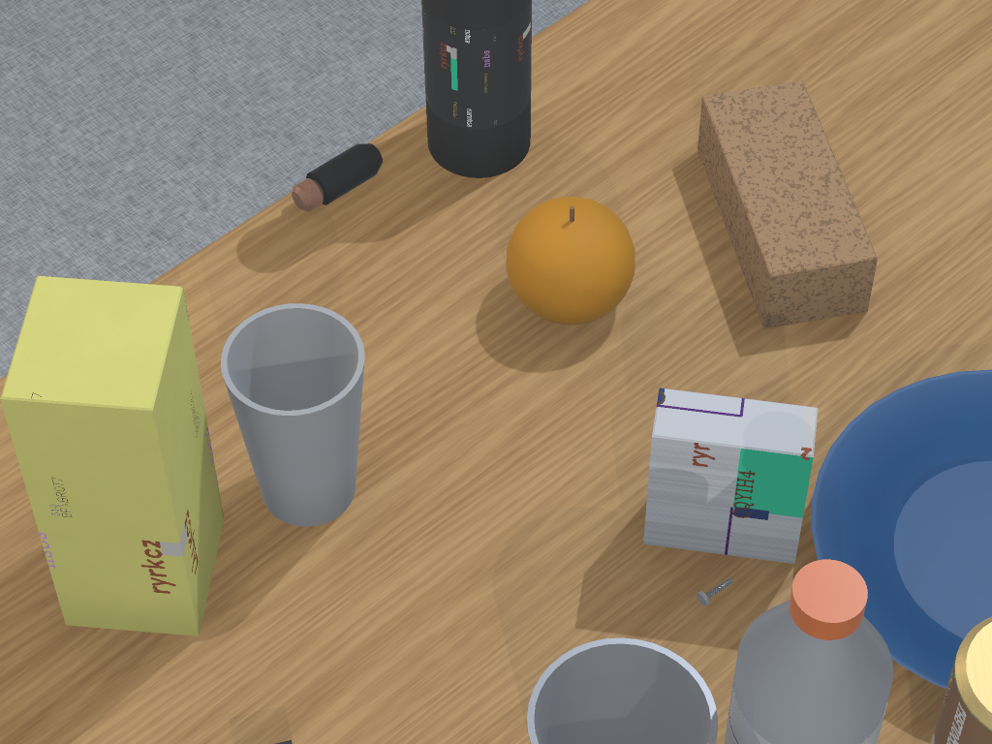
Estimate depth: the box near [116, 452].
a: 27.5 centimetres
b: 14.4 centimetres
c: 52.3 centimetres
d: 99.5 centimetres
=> d: 99.5 centimetres
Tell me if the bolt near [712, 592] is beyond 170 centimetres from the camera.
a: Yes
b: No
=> b: No
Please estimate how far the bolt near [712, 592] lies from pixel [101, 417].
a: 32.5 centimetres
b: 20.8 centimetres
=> a: 32.5 centimetres
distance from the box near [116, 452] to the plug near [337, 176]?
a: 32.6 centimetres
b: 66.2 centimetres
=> a: 32.6 centimetres
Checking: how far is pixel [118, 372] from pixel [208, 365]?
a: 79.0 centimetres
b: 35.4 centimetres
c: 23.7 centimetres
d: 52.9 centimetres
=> c: 23.7 centimetres
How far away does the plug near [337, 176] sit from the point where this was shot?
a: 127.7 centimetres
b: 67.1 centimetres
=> a: 127.7 centimetres
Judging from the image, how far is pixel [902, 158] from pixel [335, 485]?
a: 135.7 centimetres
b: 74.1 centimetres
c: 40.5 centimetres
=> c: 40.5 centimetres
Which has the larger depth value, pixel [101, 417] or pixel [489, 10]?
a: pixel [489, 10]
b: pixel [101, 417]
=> a: pixel [489, 10]
